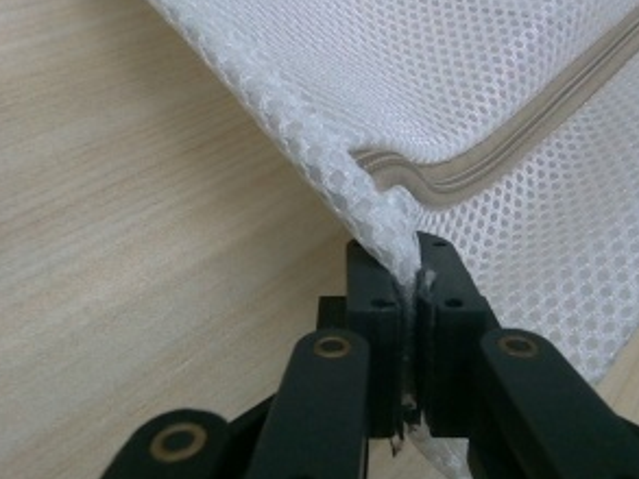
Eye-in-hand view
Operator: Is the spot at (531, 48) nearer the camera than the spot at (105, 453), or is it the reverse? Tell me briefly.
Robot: Closer: the spot at (105, 453)
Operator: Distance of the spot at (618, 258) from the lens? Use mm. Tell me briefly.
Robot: Looks like 124mm.
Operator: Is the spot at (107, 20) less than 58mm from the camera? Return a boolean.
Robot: False
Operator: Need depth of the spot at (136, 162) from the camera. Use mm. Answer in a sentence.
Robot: It's 128mm away.
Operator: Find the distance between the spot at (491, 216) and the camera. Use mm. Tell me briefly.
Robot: Roughly 138mm from the viewpoint.
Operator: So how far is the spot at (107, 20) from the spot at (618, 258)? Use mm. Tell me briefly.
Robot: Around 160mm, point to point.
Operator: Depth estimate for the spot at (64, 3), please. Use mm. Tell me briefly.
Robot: About 138mm.
